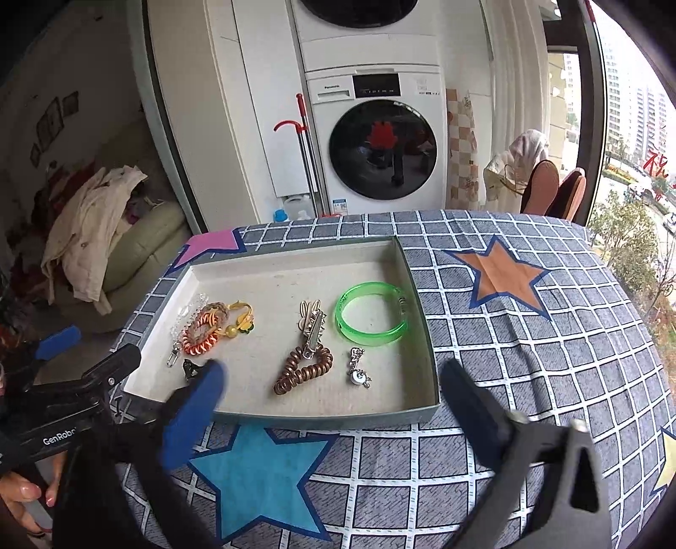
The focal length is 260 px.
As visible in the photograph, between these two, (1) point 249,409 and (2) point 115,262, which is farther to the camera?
(2) point 115,262

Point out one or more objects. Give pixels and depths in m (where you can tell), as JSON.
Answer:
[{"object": "brown coil tie", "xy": [303, 370]}, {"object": "orange coil tie", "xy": [202, 335]}, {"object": "shallow pale tray", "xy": [286, 275], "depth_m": 0.327}, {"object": "green bangle", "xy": [372, 315]}, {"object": "beige clip", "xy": [306, 322], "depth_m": 0.262}, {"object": "silver charm", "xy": [360, 366], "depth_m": 0.217}]

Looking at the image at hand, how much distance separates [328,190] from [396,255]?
1.012m

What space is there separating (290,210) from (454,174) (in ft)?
2.858

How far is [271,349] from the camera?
0.799ft

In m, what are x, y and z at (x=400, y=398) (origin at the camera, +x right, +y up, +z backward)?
(0.055, -0.088, -0.189)

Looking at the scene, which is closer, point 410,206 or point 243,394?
point 243,394

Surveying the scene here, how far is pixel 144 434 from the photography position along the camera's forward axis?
54 mm

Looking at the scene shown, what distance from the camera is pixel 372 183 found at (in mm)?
1153

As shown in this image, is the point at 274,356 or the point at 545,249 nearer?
the point at 274,356

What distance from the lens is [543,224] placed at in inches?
13.11

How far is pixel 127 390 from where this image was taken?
0.622 ft

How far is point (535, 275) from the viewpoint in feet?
0.849

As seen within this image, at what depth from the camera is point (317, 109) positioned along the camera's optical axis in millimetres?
931

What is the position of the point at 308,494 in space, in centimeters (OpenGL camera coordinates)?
(-1.6, -14.7, -14.2)

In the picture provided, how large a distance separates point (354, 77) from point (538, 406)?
3.892 ft

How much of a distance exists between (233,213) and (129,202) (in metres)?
0.516

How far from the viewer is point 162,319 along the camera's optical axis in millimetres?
270
